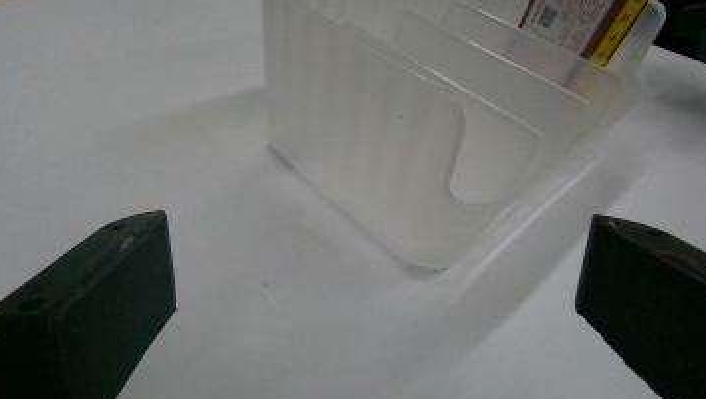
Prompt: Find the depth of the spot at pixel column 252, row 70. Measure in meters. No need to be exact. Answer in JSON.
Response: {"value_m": 0.32}

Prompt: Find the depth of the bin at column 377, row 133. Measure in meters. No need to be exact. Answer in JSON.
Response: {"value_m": 0.18}

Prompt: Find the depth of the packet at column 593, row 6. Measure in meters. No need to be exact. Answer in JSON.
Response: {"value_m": 0.28}

